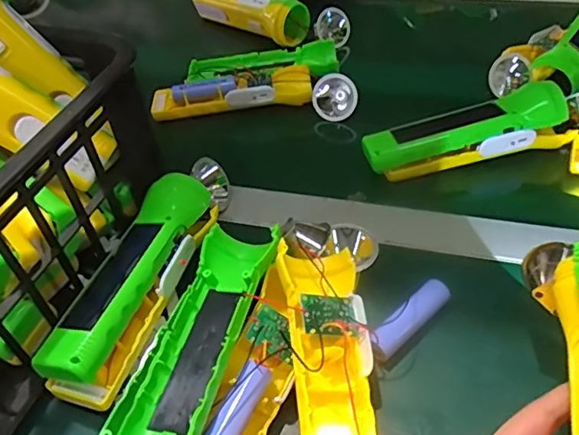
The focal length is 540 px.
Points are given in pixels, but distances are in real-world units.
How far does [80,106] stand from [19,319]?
135 millimetres

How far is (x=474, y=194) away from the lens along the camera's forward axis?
0.490 metres

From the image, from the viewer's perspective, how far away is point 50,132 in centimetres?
30.7

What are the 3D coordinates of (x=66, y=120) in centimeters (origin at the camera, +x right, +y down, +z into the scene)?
(-13.2, -5.7, 31.8)

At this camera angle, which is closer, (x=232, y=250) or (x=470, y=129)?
(x=232, y=250)

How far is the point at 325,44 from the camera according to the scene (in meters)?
0.612

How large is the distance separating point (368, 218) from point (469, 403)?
16.1cm

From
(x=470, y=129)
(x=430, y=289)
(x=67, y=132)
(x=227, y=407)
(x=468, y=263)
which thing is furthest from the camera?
(x=470, y=129)

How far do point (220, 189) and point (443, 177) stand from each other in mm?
200

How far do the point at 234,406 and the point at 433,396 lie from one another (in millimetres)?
120

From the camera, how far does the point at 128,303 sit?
33.5 cm

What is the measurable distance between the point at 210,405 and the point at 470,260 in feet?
0.711

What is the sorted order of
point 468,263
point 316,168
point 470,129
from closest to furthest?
1. point 468,263
2. point 470,129
3. point 316,168

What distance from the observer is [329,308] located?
319mm

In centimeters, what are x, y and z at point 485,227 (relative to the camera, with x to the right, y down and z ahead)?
(15.0, 0.8, 41.1)

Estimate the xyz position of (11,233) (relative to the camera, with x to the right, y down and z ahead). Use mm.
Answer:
(-163, 9, 314)

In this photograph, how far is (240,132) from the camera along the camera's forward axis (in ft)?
1.853

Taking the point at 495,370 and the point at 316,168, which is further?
the point at 316,168

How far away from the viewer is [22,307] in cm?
32.8

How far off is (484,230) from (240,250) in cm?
18.7

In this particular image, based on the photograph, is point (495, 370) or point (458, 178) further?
point (458, 178)

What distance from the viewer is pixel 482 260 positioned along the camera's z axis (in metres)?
0.393

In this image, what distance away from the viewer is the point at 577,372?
234 millimetres
